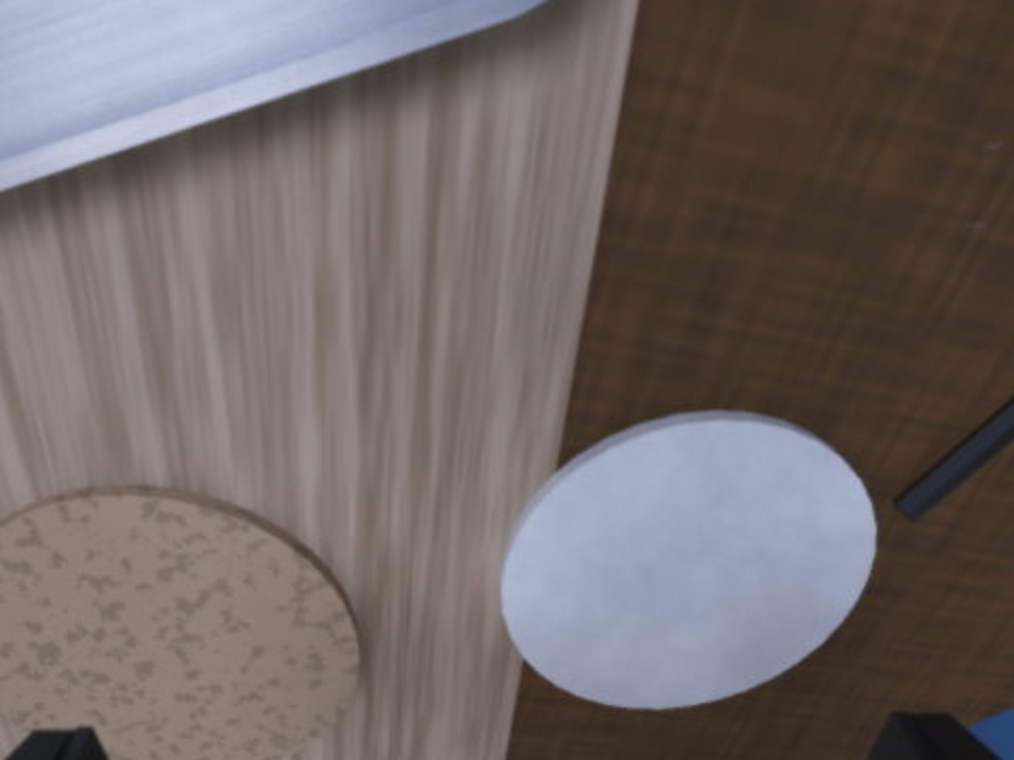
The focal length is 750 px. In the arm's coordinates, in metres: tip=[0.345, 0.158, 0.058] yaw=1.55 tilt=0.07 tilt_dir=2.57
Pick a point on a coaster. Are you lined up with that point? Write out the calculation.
Coaster: at (686, 559)
Where the gripper would land: (466, 449)
Gap right in the picture ≈ 0.049 m
Gap up in the picture ≈ -0.029 m
Picture right, in the arm's axes = (cos(yaw), sin(yaw)) = (cos(1.55), sin(1.55)) = (0.021, 1.000)
Picture up, in the arm's axes = (-sin(yaw), cos(yaw)) = (-1.000, 0.021)
Move = gap right * picture right + gap up * picture up = 0.049 * (0.021, 1.000) + (-0.029) * (-1.000, 0.021) = (0.030, 0.048) m
New position = tip + move = (0.345, 0.158) + (0.030, 0.048) = (0.375, 0.206) m
Length of the move = sqrt(0.030^2 + 0.048^2) = 0.057 m
Lined up (within 0.02 m)? 0.057 >= 0.02, so no
